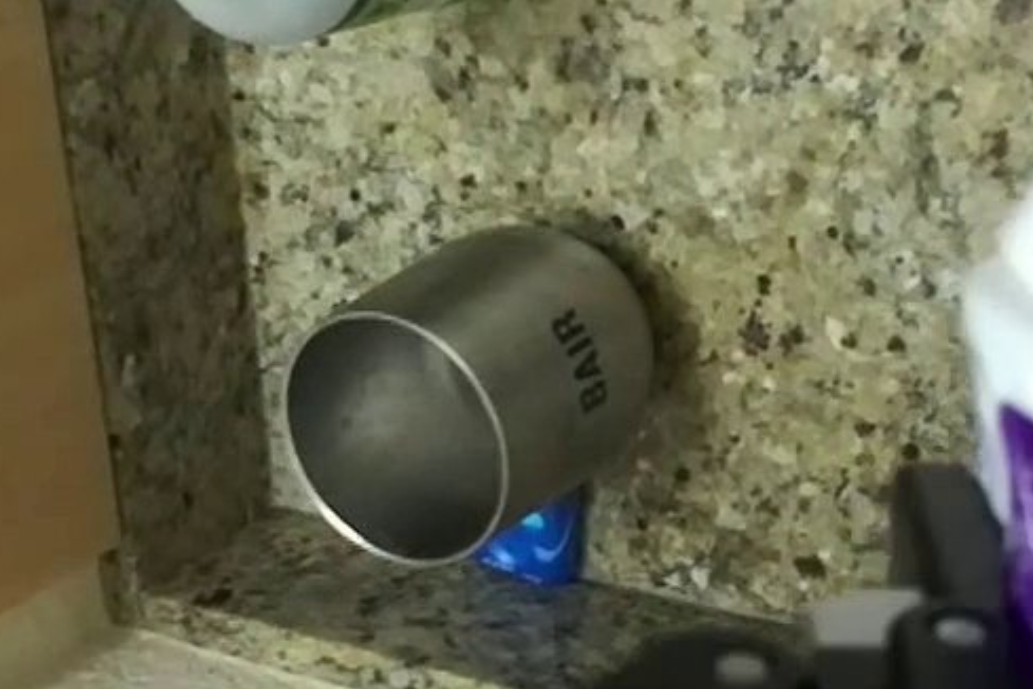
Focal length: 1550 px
**Can you estimate how wide the steel cup at x=478, y=387 actually is?**
0.080 m

**How long is the steel cup at x=478, y=387 in actual size?**
0.121 m

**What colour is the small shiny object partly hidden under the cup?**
Bright blue

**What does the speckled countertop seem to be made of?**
It seems to be made of granite or a similar speckled stone.

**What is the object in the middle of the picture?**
It is a cup with the word BAIR on its side.

